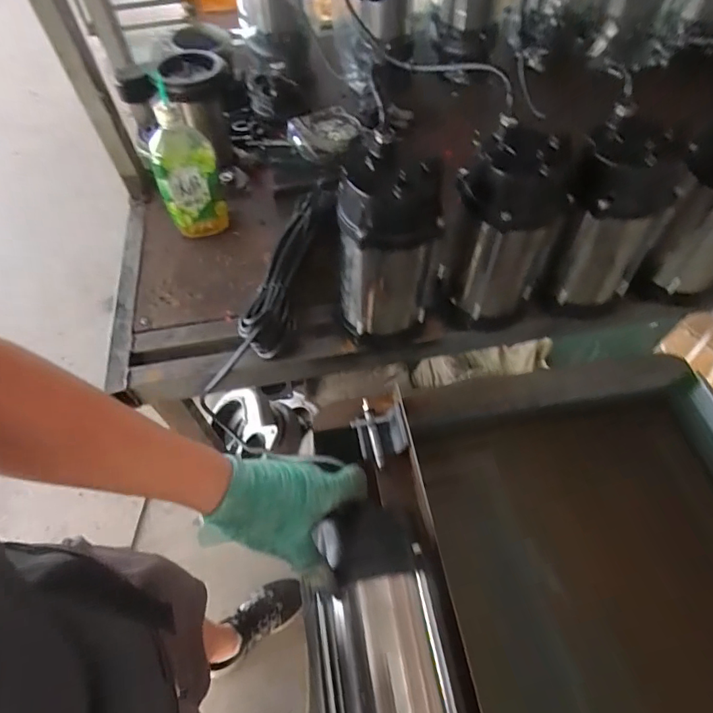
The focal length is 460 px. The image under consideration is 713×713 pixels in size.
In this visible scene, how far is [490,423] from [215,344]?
0.435 m

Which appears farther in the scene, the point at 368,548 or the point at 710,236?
the point at 710,236

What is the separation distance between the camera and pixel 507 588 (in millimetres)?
770

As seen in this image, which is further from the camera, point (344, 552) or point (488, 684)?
point (488, 684)

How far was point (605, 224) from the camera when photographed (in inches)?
23.13

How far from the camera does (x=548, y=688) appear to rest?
68.1 cm

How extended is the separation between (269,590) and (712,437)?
105.8 centimetres

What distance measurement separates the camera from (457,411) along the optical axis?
669mm

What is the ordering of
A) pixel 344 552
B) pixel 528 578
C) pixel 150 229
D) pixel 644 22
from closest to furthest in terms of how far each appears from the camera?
pixel 344 552, pixel 528 578, pixel 150 229, pixel 644 22

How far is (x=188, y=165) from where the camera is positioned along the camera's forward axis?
743 millimetres

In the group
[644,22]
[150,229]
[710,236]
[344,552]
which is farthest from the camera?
[644,22]

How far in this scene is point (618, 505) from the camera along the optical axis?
767 mm

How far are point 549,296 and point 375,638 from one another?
0.542 metres

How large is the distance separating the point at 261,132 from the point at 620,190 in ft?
2.486

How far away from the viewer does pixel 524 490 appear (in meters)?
0.809

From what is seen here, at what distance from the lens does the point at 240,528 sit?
376 mm

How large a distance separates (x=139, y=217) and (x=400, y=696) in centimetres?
91.2

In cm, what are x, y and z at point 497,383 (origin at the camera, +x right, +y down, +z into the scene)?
(20.3, 3.9, 67.0)

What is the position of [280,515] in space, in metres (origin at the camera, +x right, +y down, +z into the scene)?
(-0.064, 0.133, 0.388)

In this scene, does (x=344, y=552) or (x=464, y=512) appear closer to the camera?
(x=344, y=552)

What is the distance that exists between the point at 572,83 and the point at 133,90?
3.520 feet

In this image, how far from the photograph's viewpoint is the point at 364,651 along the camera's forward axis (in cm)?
39.0

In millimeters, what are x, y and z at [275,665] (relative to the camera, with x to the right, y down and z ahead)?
(-200, 762, 1142)
